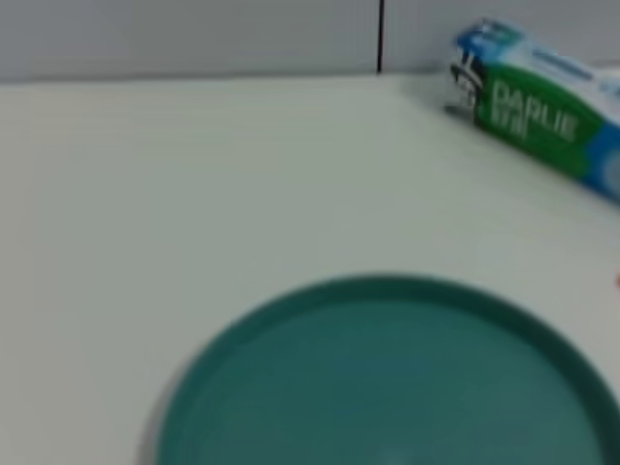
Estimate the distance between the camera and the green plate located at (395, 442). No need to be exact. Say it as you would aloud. four hundred sixty-five millimetres
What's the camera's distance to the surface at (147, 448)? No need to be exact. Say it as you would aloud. four hundred sixty-seven millimetres
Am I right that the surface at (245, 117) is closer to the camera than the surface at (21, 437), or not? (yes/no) no
